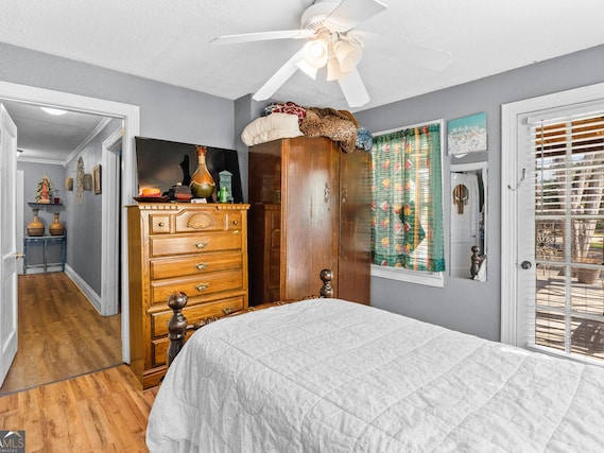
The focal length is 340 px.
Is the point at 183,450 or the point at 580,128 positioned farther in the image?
the point at 580,128

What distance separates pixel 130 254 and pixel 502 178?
2.98 metres

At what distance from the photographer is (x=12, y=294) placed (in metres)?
2.81

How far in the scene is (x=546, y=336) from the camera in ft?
8.33

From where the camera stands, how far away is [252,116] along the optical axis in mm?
3207

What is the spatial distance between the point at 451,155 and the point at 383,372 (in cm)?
237

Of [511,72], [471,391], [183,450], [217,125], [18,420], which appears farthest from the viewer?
[217,125]

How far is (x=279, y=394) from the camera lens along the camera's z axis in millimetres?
1064

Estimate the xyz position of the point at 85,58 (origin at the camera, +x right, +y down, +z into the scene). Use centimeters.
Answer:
(-160, -124, 250)

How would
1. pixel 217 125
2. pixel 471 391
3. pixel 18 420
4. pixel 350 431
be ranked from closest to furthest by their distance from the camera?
pixel 350 431, pixel 471 391, pixel 18 420, pixel 217 125

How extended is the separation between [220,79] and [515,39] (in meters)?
2.14

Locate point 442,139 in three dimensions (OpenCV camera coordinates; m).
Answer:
(1.24, -0.77, 3.04)

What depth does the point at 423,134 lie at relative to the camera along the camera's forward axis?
3.15 m

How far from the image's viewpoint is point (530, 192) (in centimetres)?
257

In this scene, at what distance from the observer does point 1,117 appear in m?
2.42

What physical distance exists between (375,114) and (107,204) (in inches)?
129

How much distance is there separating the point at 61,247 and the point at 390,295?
6.98m

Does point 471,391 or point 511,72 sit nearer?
point 471,391

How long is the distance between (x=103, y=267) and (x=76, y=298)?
1405 millimetres

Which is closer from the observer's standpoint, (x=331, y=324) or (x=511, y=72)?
(x=331, y=324)

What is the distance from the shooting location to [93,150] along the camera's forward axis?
16.1 ft

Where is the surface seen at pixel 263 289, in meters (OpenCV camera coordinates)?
(-0.35, 0.57, 3.09)

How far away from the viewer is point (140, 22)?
200cm
